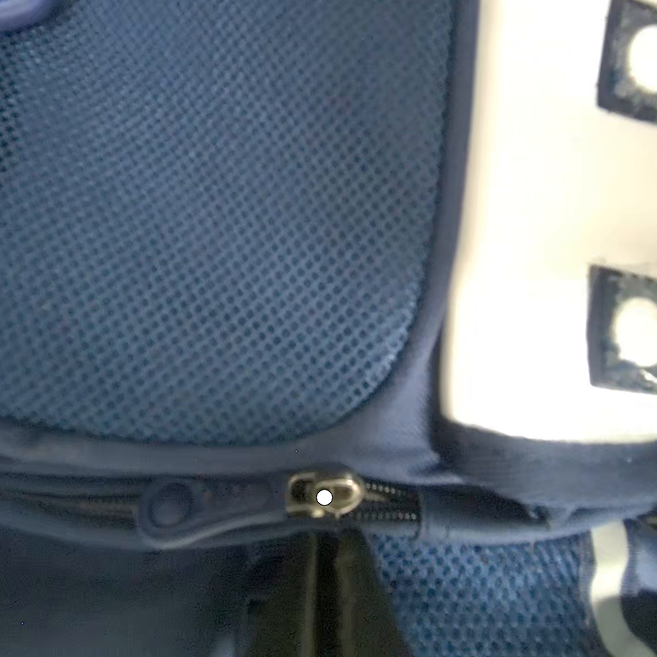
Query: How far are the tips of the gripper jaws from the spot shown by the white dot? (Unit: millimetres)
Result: 16 mm.
